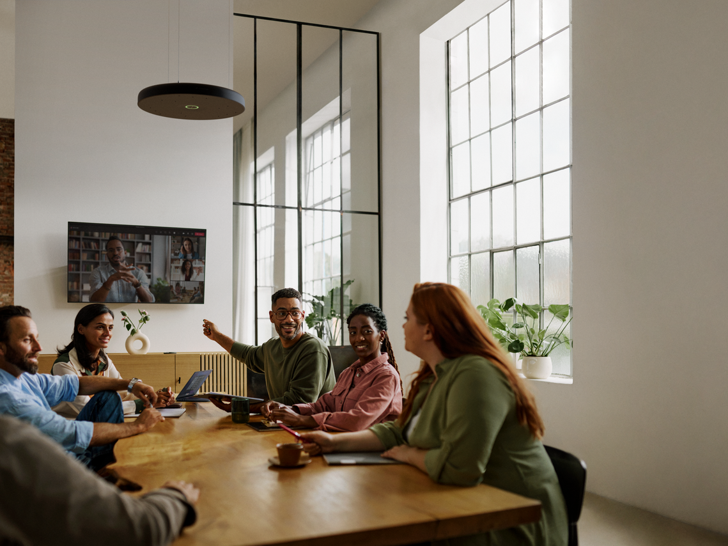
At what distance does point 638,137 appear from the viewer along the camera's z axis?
12.8ft

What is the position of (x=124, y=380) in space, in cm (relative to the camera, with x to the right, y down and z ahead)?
(-107, 48, 287)

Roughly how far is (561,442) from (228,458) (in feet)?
10.2

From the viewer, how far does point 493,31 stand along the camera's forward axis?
19.1 feet

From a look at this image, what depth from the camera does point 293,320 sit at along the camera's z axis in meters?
3.44

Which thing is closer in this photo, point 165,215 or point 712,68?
point 712,68

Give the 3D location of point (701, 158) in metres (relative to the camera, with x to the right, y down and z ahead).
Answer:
(1.85, -0.63, 3.45)

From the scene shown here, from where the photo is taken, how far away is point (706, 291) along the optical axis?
11.1ft

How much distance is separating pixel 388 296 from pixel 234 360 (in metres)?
1.89

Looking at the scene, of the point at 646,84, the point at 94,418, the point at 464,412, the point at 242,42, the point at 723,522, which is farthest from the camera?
the point at 242,42

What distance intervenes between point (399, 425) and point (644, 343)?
89.3 inches

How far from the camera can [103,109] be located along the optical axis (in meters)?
5.94

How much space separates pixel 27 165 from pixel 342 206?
310 centimetres

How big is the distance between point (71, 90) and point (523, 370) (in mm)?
4686

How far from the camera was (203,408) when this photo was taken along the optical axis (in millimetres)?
3282

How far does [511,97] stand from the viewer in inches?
217

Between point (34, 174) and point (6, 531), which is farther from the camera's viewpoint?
point (34, 174)

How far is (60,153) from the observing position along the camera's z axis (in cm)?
577

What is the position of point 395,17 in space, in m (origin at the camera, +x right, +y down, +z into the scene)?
(0.35, -2.78, 6.93)

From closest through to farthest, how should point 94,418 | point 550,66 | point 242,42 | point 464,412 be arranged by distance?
point 464,412 < point 94,418 < point 550,66 < point 242,42

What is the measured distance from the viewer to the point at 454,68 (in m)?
6.50

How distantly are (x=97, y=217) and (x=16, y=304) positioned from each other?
3.38 feet
